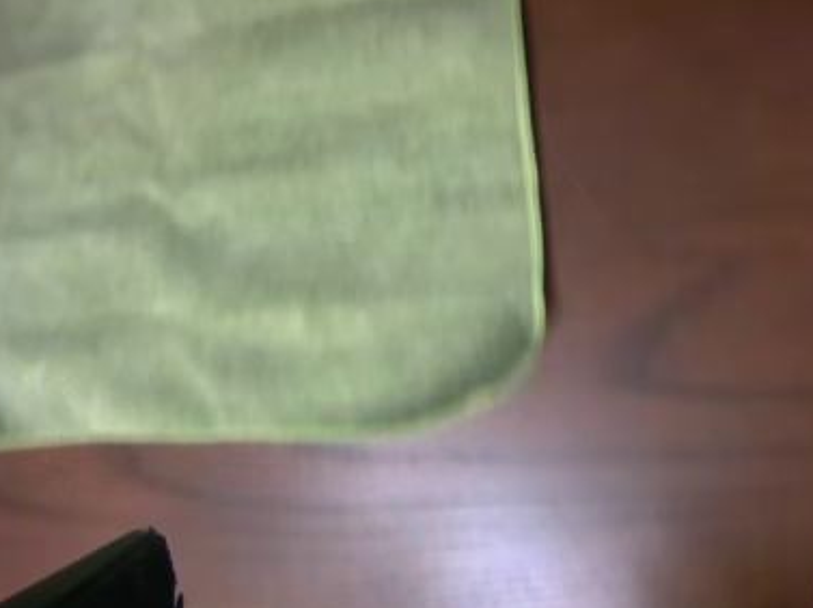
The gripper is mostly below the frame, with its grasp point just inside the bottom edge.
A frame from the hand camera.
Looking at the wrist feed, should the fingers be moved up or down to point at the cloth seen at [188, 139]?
Up.
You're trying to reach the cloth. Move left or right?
Left.
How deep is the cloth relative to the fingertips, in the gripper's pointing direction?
~22.2 centimetres.
